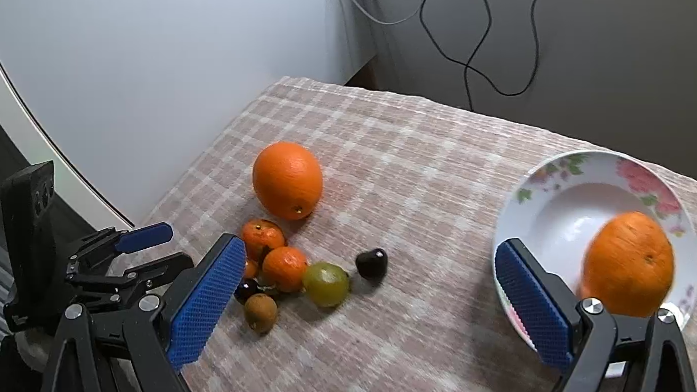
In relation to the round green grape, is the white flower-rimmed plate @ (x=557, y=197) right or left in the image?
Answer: Right
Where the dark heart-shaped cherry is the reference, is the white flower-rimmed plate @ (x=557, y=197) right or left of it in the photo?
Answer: Right
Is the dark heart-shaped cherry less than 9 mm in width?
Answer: No
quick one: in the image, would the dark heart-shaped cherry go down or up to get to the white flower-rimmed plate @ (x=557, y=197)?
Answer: Up
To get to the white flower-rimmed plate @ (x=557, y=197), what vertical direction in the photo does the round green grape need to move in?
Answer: Up
